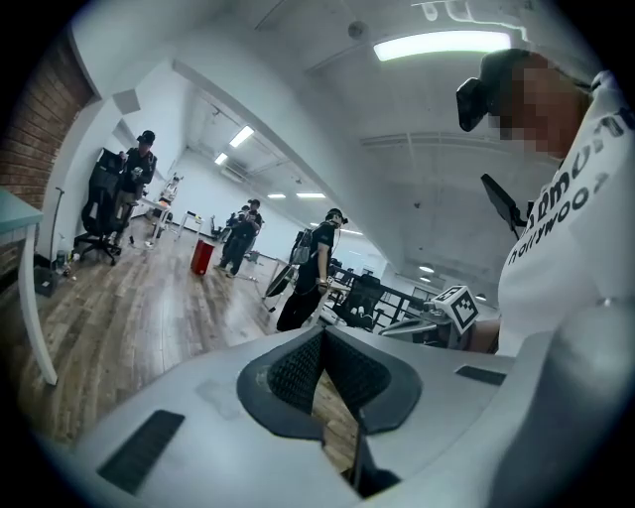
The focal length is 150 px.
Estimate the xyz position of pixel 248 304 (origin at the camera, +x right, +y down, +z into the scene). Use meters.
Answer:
(-1.075, 0.760, 2.037)

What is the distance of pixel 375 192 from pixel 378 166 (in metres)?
0.64

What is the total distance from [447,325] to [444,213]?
4.58m

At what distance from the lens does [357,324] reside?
161.9 centimetres

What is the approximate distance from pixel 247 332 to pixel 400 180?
13.328 feet

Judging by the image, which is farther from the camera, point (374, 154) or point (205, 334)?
point (374, 154)

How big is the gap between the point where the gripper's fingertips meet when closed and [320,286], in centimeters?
140.5

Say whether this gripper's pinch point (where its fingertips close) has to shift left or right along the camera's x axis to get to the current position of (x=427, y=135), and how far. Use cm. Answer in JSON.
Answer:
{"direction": "right", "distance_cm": 164.5}

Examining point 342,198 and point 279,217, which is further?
point 279,217

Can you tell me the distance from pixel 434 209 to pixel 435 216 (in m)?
0.37

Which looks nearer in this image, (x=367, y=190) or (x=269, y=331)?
(x=269, y=331)

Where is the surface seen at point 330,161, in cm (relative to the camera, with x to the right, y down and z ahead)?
(15.8, -148.9, 221.2)

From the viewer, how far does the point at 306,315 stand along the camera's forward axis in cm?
158.1

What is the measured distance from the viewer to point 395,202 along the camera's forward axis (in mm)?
4106

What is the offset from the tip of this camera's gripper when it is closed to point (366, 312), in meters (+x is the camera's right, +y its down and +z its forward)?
(0.634, 0.784, 1.885)

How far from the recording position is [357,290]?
7.490 feet

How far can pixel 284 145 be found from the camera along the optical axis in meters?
1.67

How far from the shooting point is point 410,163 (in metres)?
2.49

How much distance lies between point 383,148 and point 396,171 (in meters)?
0.68

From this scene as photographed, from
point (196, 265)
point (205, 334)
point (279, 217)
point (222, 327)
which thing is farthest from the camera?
point (279, 217)

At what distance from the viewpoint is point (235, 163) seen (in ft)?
16.76

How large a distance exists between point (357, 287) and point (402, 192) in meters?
2.88

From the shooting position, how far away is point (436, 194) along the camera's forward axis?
2920mm

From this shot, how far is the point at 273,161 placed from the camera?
4.37 meters

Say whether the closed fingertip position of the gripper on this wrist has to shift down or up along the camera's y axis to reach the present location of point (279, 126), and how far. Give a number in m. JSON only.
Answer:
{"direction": "up", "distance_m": 1.583}

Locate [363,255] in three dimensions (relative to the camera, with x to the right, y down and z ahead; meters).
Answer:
(1.485, 0.090, 5.132)

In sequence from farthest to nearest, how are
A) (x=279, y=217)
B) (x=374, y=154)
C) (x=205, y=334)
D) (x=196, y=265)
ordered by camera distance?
(x=279, y=217), (x=374, y=154), (x=196, y=265), (x=205, y=334)
